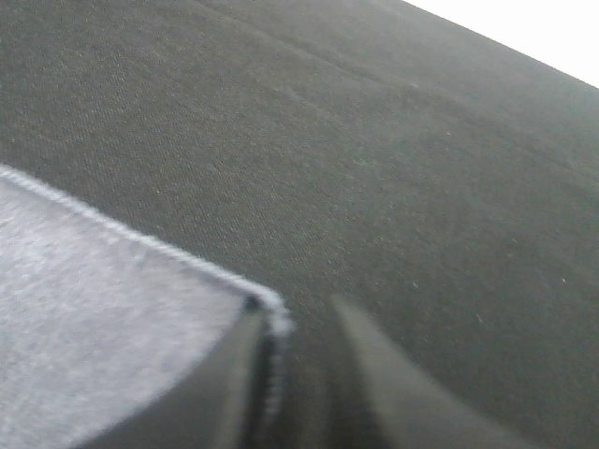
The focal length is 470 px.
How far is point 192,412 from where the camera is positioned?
69 millimetres

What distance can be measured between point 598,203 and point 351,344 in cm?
38.0

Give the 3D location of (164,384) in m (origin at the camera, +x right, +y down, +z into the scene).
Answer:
(-0.056, 0.073, 0.195)

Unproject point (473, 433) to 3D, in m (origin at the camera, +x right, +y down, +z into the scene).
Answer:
(0.023, 0.030, 0.064)

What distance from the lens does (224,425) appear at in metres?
0.066

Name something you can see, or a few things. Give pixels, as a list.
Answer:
- towel (94, 309)

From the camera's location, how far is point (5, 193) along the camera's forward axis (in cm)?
22.9

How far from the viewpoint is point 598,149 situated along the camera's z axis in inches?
18.56

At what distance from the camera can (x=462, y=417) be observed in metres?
0.068

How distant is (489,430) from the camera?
65 millimetres

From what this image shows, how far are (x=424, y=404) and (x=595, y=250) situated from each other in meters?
0.339

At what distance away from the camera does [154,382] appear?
7.68 inches

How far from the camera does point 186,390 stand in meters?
0.077
